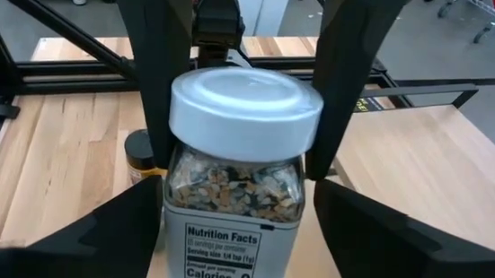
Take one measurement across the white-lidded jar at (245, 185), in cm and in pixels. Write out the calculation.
Real size ≈ 4.0 cm
Edge pixels: (166, 180), (303, 190)
Size in the image = √((303 − 166)² + (190 − 180)²) = 137 px
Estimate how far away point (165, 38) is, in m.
0.087
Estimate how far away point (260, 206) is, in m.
0.079
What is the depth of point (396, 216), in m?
0.075
